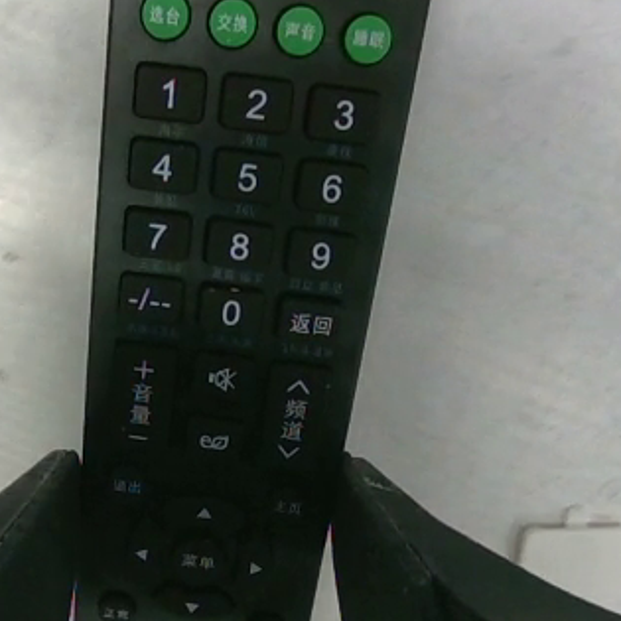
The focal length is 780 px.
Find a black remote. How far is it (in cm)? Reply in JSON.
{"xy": [267, 26], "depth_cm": 11.3}
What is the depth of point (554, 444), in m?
0.16
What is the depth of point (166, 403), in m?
0.13
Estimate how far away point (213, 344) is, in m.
0.13
